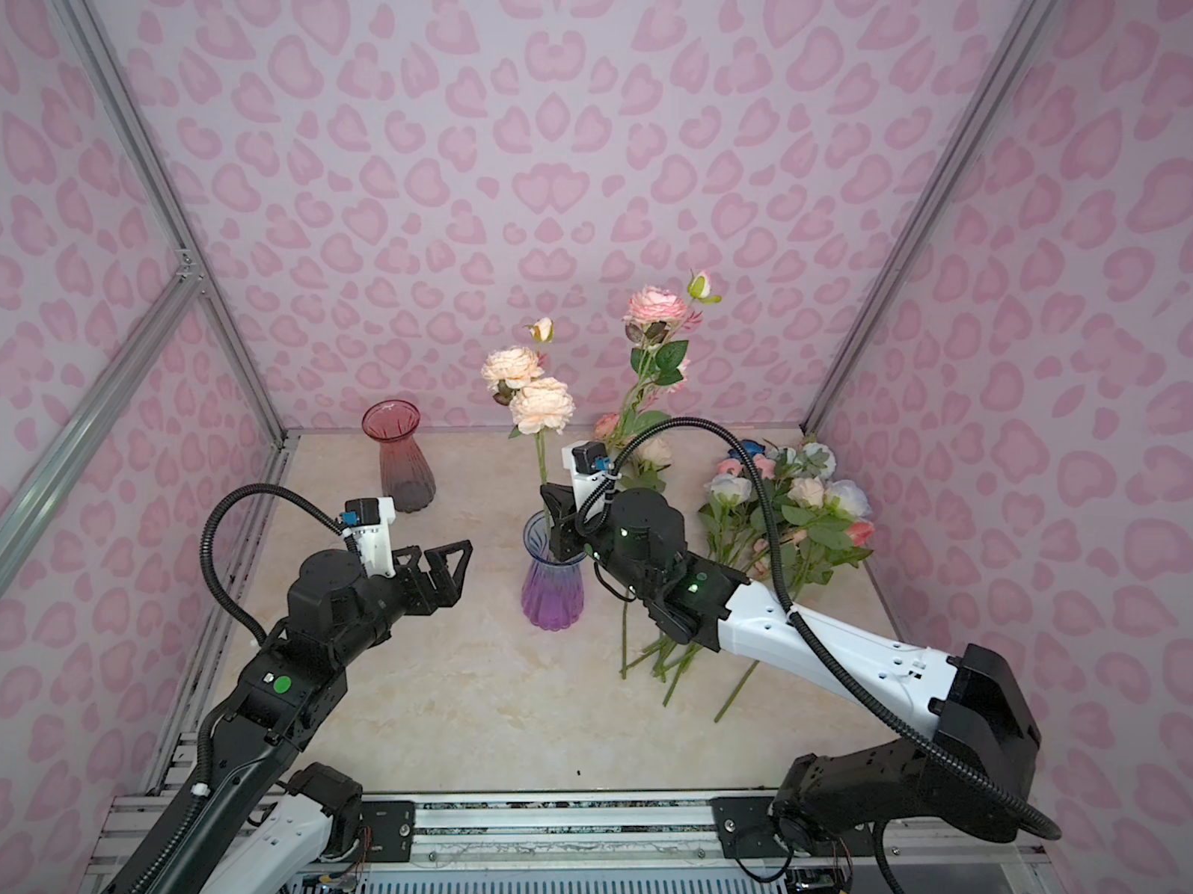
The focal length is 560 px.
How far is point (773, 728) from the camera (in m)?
0.840
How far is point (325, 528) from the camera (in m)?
0.599
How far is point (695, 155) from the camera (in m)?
0.858
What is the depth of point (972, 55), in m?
0.750
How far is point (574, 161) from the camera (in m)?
0.861
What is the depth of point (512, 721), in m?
0.843
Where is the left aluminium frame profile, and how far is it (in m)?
(179, 289), 0.893 m
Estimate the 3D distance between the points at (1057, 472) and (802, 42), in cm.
65.8
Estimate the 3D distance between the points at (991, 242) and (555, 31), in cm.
68.6
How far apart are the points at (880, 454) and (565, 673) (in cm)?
71.6
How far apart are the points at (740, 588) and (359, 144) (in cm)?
81.6
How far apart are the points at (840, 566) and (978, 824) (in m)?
0.562
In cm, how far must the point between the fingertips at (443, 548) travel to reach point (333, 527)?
15.6
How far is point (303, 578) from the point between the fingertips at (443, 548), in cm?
22.5
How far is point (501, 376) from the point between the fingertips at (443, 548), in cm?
23.0
